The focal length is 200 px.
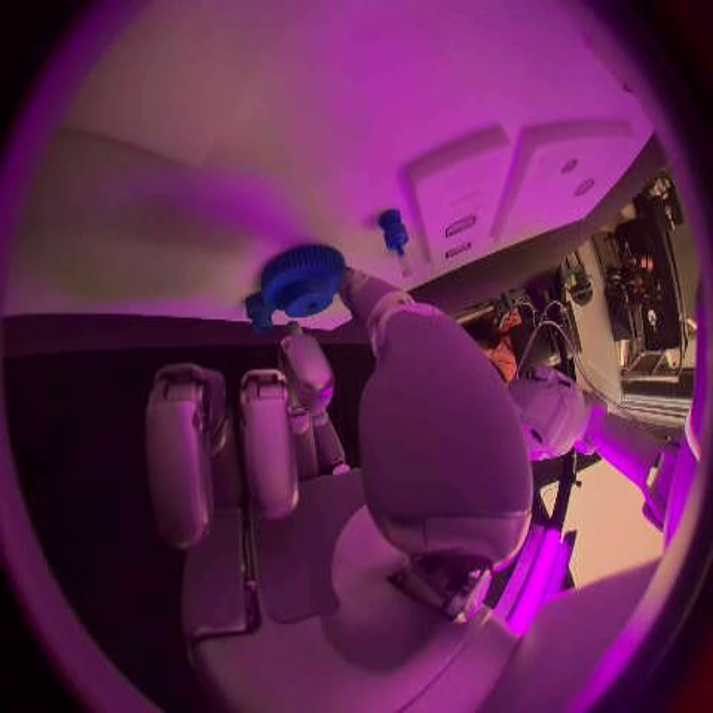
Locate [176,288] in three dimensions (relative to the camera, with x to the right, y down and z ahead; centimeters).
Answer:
(-10.7, -3.3, 9.2)

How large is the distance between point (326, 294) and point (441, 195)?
88 millimetres

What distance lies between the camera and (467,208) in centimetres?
9.9

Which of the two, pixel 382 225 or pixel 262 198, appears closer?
pixel 262 198

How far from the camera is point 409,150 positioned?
0.07 metres

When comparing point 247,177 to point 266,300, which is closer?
point 247,177

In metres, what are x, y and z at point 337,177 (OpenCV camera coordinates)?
(-0.006, -0.061, 0.073)

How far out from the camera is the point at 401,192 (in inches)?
3.53

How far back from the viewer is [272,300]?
129mm

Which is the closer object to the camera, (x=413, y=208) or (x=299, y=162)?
(x=299, y=162)

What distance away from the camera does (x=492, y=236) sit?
0.476 feet

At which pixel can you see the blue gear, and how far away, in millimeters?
(303, 277), 119 millimeters

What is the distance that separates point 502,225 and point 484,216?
0.112ft

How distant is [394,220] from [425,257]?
0.08 metres

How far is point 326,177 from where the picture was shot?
71 mm

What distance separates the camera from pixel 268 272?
11.4 cm

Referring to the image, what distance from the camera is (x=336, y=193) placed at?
8.1 cm

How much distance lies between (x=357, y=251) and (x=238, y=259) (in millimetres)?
78
